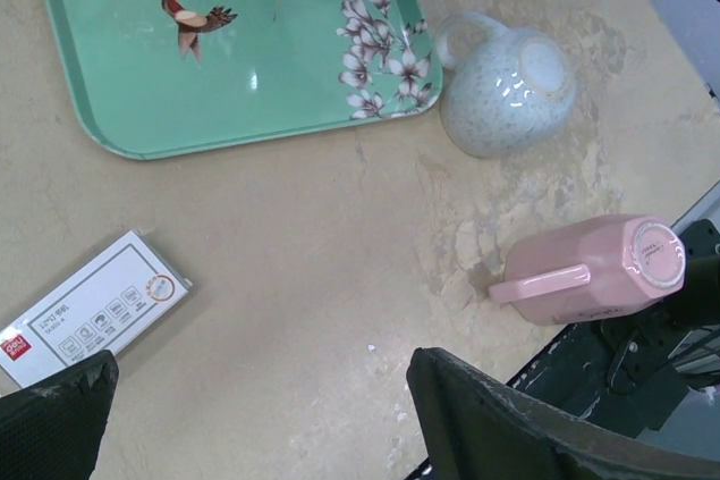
In terms of the image's left and right, which way does the small white box at 116,295 go to reach the green plastic tray at 293,67? Right.
Is the small white box at 116,295 more than 3.7 centimetres wide? Yes.
To get the speckled white mug over to the green plastic tray at 293,67, would it have to go right or left in the image? Left.
